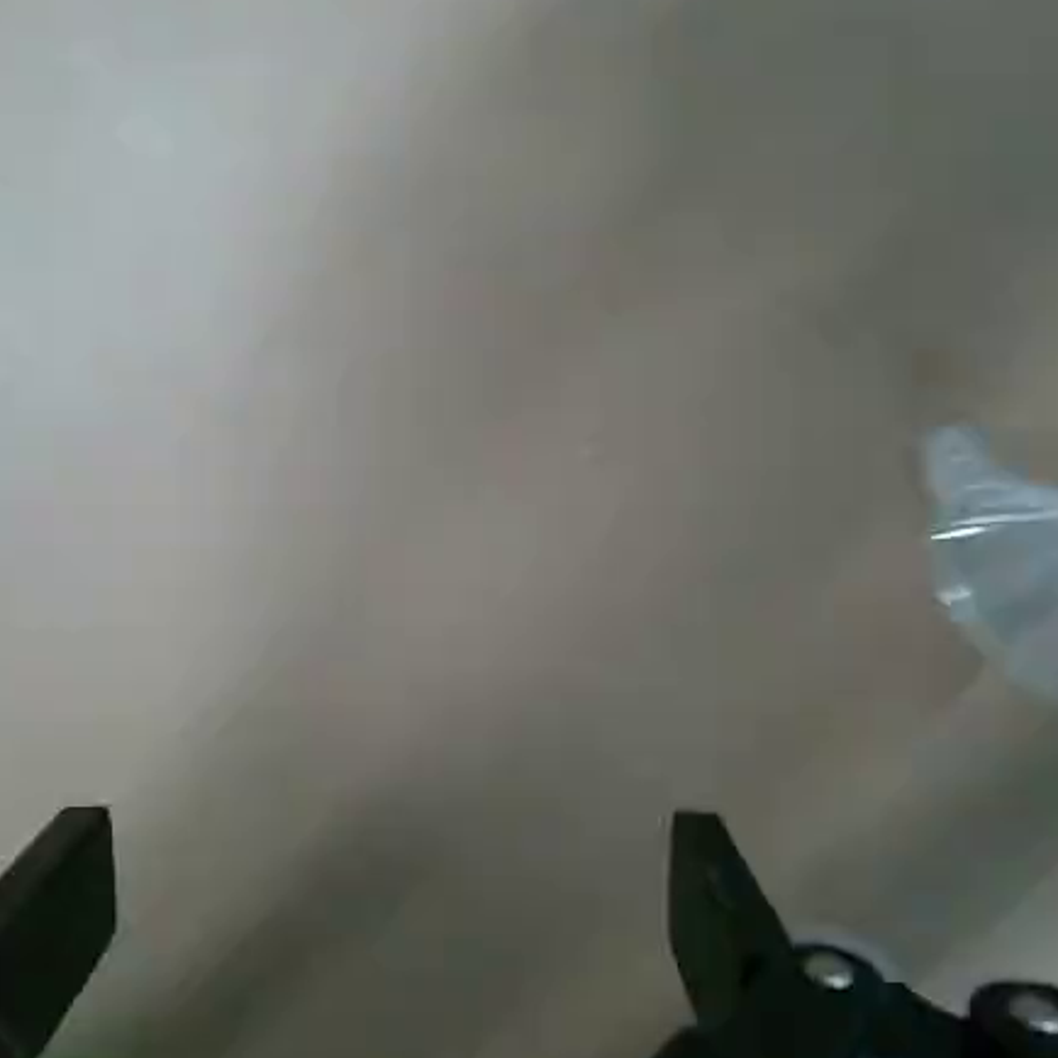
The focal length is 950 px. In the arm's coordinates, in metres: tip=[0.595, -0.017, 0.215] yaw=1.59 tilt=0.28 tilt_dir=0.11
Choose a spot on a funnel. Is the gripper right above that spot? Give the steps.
Funnel: at (1054, 576)
Going straight down, the gripper lands at: (418, 424)
Offset right in the image ≈ 0.259 m
Offset up in the image ≈ -0.068 m
Image right, in the arm's axes = (cos(yaw), sin(yaw)) = (cos(1.59), sin(1.59)) = (-0.019, 1.000)
Image up, in the arm's axes = (-sin(yaw), cos(yaw)) = (-1.000, -0.019)
Move = offset right · image right + offset up · image up = 0.259 · (-0.019, 1.000) + (-0.068) · (-1.000, -0.019) = (0.063, 0.260) m
New position = tip + move = (0.595, -0.017) + (0.063, 0.260) = (0.658, 0.243) m
Distance to move = √(0.063² + 0.260²) = 0.268 m
Lined up (within 0.02 m)? 0.268 ≥ 0.02, so no
